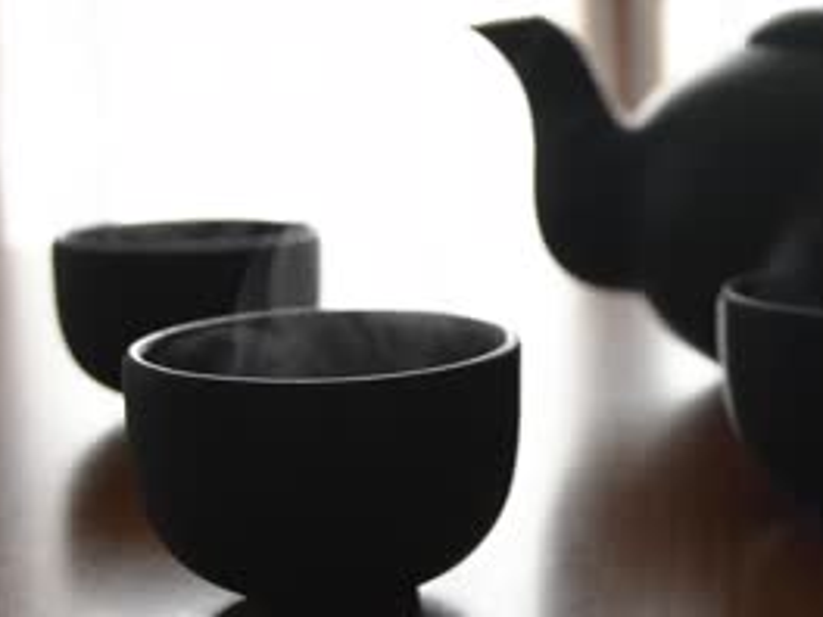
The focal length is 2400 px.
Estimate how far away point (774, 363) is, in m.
0.591
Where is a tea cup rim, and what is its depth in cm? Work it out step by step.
Location: (316, 381)
Edges: (126, 350), (519, 344)
Span in pixels = sqrt((519 - 126)**2 + (350 - 344)**2) = 393 px
True span ~ 8.9 cm
Depth = focal length * true span / span in pixels = 2400 * 8.9 / 393 = 54.4 cm
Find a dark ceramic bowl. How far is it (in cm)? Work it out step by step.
Location: (325, 450)
Edges: (135, 456), (515, 444)
Span in pixels = sqrt((515 - 135)**2 + (456 - 444)**2) = 380 px
True span ~ 8.3 cm
Depth = focal length * true span / span in pixels = 2400 * 8.3 / 380 = 52.4 cm
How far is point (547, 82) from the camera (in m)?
0.772
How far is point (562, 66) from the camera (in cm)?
77.3
